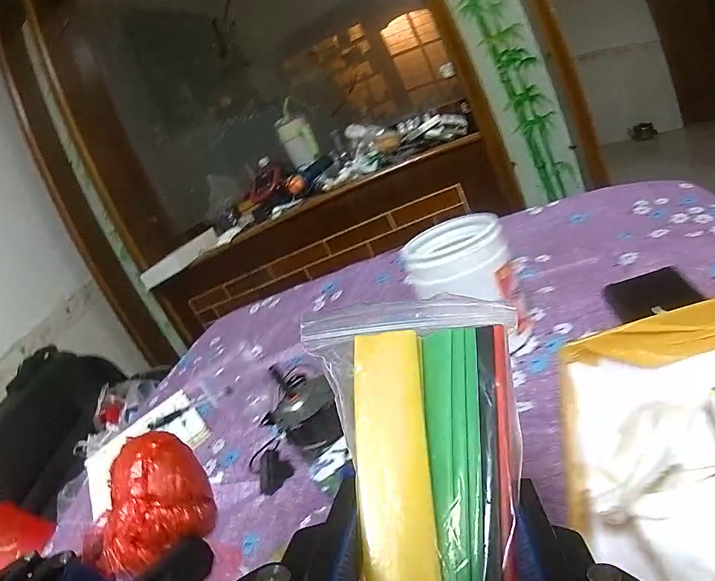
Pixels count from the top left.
(1) Kindly provide the distance between point (629, 448) and point (427, 187). Measure in centimetres. Answer in JSON.
Solution: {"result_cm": 107.9}
(2) So which is further, point (115, 358) or point (551, 82)? Answer in JSON.
Solution: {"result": "point (115, 358)"}
(3) Estimate the distance from the camera to point (629, 448). Measure in centimetres. Answer in JSON.
Solution: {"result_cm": 17.8}
(4) What depth does the camera see point (427, 187) at (centimetres)? Answer in JSON.
Solution: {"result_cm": 119.7}
(5) Which one is closer up, point (422, 324) or point (380, 218)? Answer in JSON.
Solution: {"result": "point (422, 324)"}
(6) i need the depth for point (548, 370)
Measure in centimetres. Answer in JSON.
Solution: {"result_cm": 32.0}
(7) Kindly provide the distance between point (380, 218) and point (115, 358). Measure in centimetres. Answer in JSON.
Solution: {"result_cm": 127.1}
